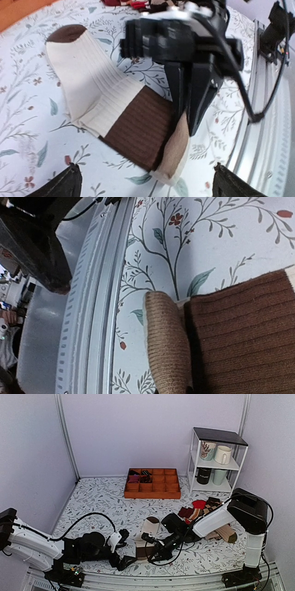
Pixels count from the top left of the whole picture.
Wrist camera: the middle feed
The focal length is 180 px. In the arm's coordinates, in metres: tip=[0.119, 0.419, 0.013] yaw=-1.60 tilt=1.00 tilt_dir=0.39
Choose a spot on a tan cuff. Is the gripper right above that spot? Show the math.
Tan cuff: at (163, 344)
Going straight down, the gripper lands at: (182, 392)
Offset right in the image: about 0.004 m
Offset up in the image: about 0.026 m
Image right, in the arm's axes = (cos(yaw), sin(yaw)) = (cos(-1.60), sin(-1.60)) = (-0.029, -1.000)
Image up, in the arm's axes = (-sin(yaw), cos(yaw)) = (1.000, -0.029)
Move = offset right * image right + offset up * image up = 0.004 * (-0.029, -1.000) + 0.026 * (1.000, -0.029) = (0.026, -0.005) m
New position = tip + move = (0.119, 0.419) + (0.026, -0.005) = (0.145, 0.414) m
Length of the move = sqrt(0.026^2 + (-0.005)^2) = 0.026 m
Lined up (within 0.02 m)? 0.026 >= 0.02, so no
